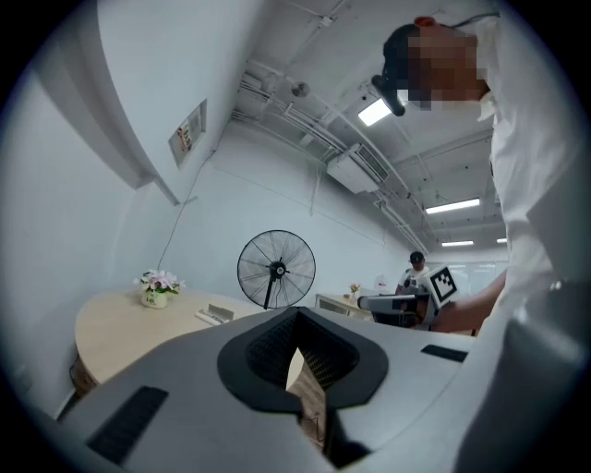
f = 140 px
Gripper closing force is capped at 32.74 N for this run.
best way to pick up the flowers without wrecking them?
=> Grip the pot gently, not the petals
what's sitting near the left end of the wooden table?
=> Pot of artificial-looking flowers
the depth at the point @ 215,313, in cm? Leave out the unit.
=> 63
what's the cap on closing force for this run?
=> The closing force is capped at 32.74 N.
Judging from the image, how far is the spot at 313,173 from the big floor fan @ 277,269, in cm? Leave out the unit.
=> 196
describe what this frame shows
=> A fisheye view from a gripper in a white room, with a table holding flowers, a large fan by the wall, a person in a white shirt close on the right and another person further back.
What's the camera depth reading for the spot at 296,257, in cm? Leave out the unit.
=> 146
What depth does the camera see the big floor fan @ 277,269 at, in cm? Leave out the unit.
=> 139
